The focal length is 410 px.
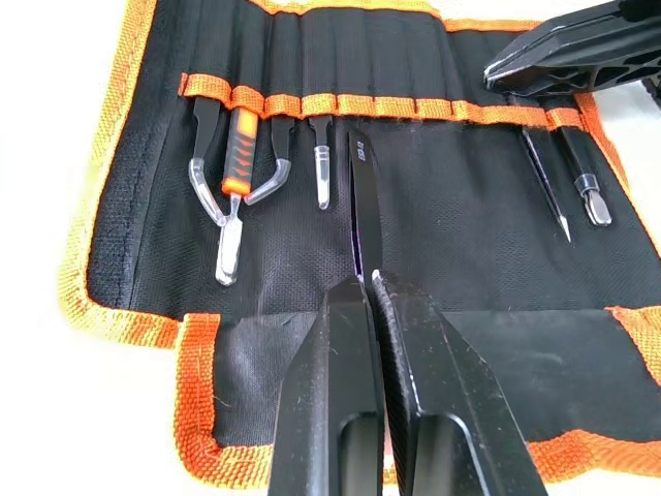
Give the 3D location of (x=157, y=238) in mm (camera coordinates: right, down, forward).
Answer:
(-56, -3, 132)

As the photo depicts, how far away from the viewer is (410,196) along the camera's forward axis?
15.8 centimetres

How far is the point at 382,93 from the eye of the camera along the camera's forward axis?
6.88 inches

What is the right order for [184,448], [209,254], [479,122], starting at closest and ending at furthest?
[184,448] < [209,254] < [479,122]

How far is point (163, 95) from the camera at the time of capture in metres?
0.150

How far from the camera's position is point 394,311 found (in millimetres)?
75

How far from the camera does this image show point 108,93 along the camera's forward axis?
0.143 meters

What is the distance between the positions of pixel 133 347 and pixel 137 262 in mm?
26

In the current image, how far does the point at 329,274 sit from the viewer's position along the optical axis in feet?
0.453

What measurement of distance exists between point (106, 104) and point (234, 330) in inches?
3.58

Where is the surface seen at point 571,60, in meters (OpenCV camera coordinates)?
(0.097, -0.074, 0.161)

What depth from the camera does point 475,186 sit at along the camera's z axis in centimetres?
16.4

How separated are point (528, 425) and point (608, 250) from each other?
8.0cm

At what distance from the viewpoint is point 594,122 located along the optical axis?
18.4 centimetres

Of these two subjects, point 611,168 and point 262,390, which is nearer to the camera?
point 262,390

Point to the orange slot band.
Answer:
(391, 104)

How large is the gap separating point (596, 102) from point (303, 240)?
163 mm
